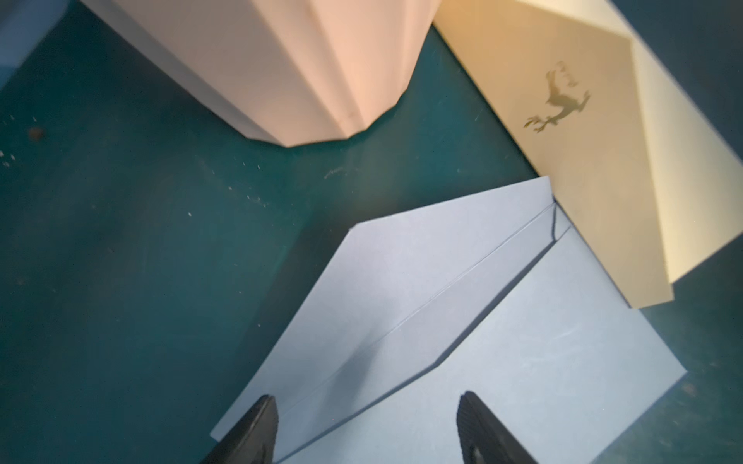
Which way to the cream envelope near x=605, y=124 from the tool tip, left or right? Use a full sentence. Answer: The cream envelope near x=605, y=124 is positioned to the gripper's right.
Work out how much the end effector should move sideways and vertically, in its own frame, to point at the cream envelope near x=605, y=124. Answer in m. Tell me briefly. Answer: You'd move 0.116 m right and 0.082 m up.
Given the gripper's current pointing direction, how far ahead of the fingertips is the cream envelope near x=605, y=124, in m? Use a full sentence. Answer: Ignoring sideways offset, the cream envelope near x=605, y=124 is ahead of the fingertips along the approach axis by 0.076 m.
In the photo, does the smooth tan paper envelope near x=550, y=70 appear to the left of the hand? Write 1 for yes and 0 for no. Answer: 0
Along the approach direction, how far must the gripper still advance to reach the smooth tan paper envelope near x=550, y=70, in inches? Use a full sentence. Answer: The fingertips would draw even with the smooth tan paper envelope near x=550, y=70 after a forward move of 3.9 in.
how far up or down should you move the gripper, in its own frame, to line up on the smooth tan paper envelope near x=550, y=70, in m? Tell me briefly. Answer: Move 0.105 m up.
